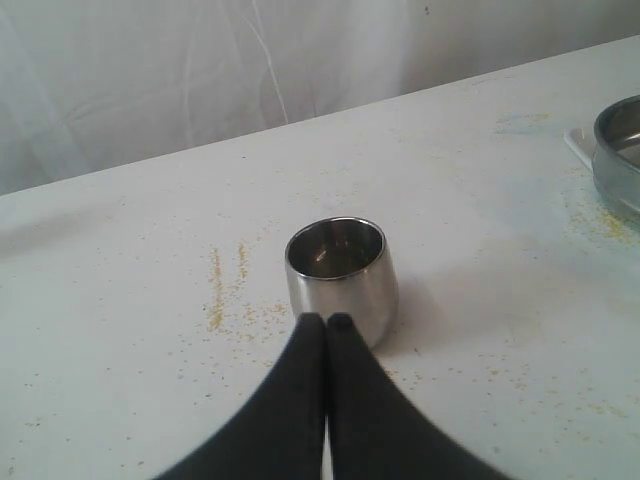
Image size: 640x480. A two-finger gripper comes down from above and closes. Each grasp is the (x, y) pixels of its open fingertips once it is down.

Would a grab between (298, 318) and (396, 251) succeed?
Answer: Yes

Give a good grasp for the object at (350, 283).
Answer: [[275, 291], [406, 264]]

